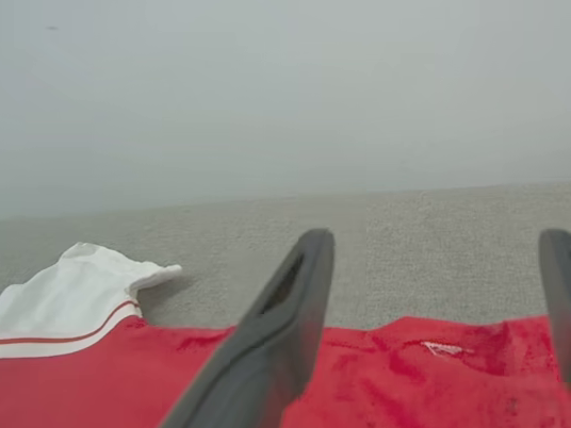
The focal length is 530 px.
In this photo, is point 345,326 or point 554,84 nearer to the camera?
point 345,326

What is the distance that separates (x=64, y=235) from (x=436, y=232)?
0.366m

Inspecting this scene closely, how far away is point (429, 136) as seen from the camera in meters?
0.586

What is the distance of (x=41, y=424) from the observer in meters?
0.324

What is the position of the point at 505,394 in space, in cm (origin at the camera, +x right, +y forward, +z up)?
(9.9, 22.4, -8.4)

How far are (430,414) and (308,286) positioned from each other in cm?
17.2

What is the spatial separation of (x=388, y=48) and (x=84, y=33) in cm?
35.1

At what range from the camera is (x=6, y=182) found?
2.761 feet

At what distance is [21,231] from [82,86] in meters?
0.201

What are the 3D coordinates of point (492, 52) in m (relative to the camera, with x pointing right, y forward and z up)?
(0.212, 0.513, 0.172)

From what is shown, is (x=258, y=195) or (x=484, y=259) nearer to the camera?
(x=484, y=259)

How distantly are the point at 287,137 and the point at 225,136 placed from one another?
0.079 m

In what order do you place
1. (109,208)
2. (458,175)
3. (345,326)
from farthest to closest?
(109,208), (458,175), (345,326)

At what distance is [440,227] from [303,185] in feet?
1.024

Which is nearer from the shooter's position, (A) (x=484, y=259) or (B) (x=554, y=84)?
(A) (x=484, y=259)

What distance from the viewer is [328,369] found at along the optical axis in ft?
0.925

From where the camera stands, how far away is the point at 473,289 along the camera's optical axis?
307 mm

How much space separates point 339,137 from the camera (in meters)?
0.626

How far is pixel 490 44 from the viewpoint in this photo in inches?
20.05

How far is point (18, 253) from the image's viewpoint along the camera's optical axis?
55.4cm

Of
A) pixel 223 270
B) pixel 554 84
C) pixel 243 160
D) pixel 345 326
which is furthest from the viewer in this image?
pixel 243 160

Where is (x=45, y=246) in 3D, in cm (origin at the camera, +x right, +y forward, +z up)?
(-21.5, 55.1, -3.0)

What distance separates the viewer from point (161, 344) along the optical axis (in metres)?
0.343
